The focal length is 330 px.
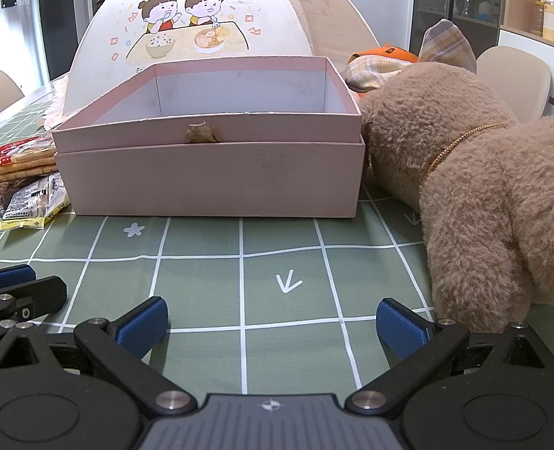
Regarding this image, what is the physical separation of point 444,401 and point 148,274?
0.162 meters

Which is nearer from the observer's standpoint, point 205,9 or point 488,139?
point 488,139

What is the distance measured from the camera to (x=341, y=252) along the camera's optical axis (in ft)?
0.625

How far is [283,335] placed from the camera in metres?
0.147

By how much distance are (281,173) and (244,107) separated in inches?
7.76

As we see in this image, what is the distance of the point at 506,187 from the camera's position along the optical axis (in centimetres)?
11.5

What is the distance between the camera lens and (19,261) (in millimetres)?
176

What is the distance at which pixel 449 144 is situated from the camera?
0.511ft

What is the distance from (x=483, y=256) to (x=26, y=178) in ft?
1.045

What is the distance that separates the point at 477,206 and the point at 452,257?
24 mm

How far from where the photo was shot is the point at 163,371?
0.423 feet

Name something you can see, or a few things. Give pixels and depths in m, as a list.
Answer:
- plush toy (503, 194): 0.116 m

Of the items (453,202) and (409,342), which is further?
(453,202)

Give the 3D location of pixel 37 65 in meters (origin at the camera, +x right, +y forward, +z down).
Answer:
(-2.261, 2.264, -1.508)

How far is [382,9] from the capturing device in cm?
165.0

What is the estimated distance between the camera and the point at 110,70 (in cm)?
37.9

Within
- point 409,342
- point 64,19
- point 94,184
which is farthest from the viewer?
point 64,19

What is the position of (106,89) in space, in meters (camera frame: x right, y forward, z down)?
(-0.232, 0.383, -0.184)
